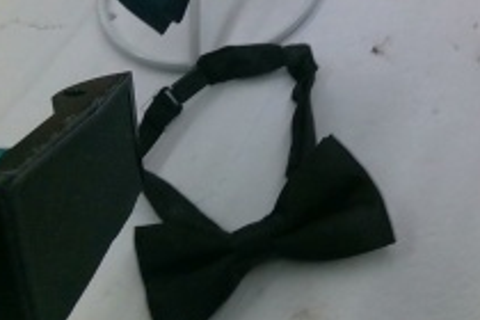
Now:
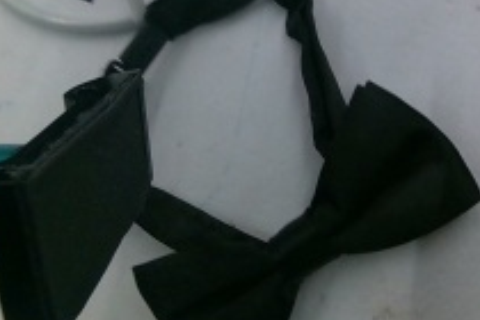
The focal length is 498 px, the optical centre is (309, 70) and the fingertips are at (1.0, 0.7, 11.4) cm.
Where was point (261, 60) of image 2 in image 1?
[269, 112]
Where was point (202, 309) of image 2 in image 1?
[174, 272]
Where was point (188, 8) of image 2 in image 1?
[228, 64]
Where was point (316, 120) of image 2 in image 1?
[291, 159]
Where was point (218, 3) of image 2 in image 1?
[249, 66]
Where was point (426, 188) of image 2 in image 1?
[353, 222]
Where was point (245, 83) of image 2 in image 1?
[252, 125]
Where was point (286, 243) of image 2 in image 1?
[244, 235]
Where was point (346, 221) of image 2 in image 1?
[289, 230]
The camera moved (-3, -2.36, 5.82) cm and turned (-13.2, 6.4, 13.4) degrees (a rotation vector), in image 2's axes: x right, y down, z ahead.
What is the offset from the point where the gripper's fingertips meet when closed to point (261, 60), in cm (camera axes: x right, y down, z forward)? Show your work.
Match in image 1: (269, 112)
Lens distortion: small
Without the rotation = (269, 112) rotated by (13.2, -6.4, -13.4) degrees = (210, 12)
Shift in x = 210 - 261 = -51 px
Pixels from centre = 210 - 309 = -99 px
Depth = (focal length * move right - pixels from centre * move ahead) / shift = (498 * (-3) - (-99) * 5.82) / (-51) = (-1494 - (-576.18)) / (-51) = -917.82 / (-51) = 18.0 cm
Right of the camera = (x - centre x) * depth / focal length = (261 - 309) * 18.0 / 498 = -1.7 cm
Down from the camera = (y - centre y) * depth / focal length = (60 - 70) * 18.0 / 498 = -0.4 cm
From the fingertips = (right, down, depth) - fingertips = (-1.7, -0.4, 18.0) - (1.0, 0.7, 11.4) = (-2.7, -1.1, 6.6) cm
Between the fingers? no
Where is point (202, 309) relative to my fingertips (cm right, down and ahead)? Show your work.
Match in image 1: (174, 272)
Lens distortion: small
Without the rotation = (174, 272) rotated by (13.2, -6.4, -13.4) degrees = (161, 183)
Shift in y = 183 - 309 = -126 px
Pixels from centre = 183 - 70 = 113 px
Depth = (focal length * move down - pixels from centre * move ahead) / shift = (498 * (-2.36) - 113 * 5.82) / (-126) = (-1175.28 - 657.66) / (-126) = -1832.94 / (-126) = 14.5 cm
Right of the camera = (x - centre x) * depth / focal length = (202 - 309) * 14.5 / 498 = -3.1 cm
Down from the camera = (y - centre y) * depth / focal length = (309 - 70) * 14.5 / 498 = 7.0 cm
From the fingertips = (right, down, depth) - fingertips = (-3.1, 7.0, 14.5) - (1.0, 0.7, 11.4) = (-4.1, 6.3, 3.1) cm
Between the fingers? no
